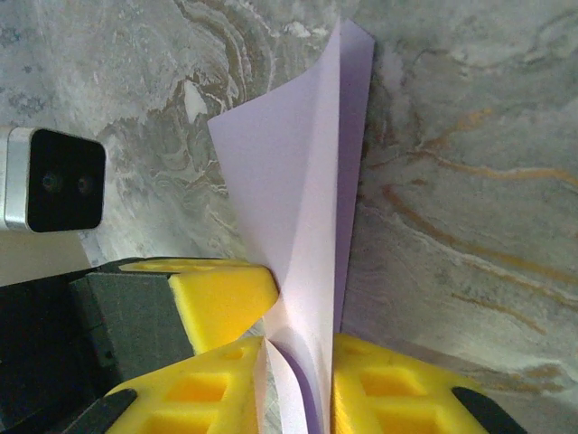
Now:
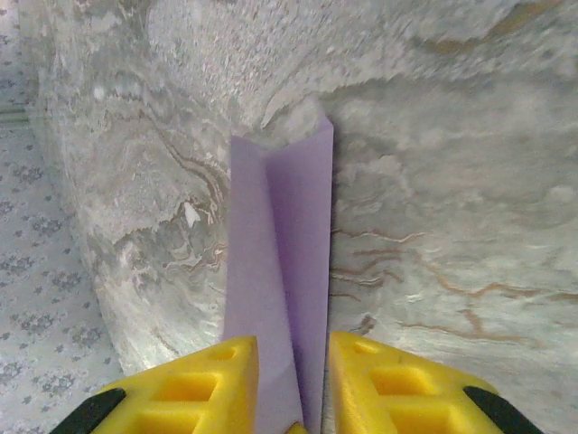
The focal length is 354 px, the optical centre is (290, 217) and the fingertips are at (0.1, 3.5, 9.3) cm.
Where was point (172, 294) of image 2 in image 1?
[161, 213]
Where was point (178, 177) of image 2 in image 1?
[177, 36]
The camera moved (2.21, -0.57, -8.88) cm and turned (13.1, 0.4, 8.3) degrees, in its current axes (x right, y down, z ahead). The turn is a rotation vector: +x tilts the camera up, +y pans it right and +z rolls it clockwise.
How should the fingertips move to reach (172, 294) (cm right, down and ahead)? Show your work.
Same point in image 1: (161, 213)
Lens distortion: small
Without the rotation = (161, 213) rotated by (-13.1, -0.4, -8.3) degrees = (161, 315)
Shift in y = 315 - 294 = 21 px
Pixels from centre = 315 - 217 = 98 px
Depth = (focal length · move down - pixels from centre · move ahead) / shift = (354 · (-0.57) - 98 · (-8.88)) / 21 = (-201.78 - (-870.24)) / 21 = 668.46 / 21 = 31.8 cm
Right of the camera = (x - centre x) · depth / focal length = (172 - 290) · 31.8 / 354 = -10.6 cm
Down from the camera = (y - centre y) · depth / focal length = (294 - 217) · 31.8 / 354 = 6.9 cm
From the fingertips = (right, down, depth) - fingertips = (-10.6, 6.9, 31.8) - (0.1, 3.5, 9.3) = (-10.7, 3.4, 22.5) cm
Would closing now pinch that exact spot? no
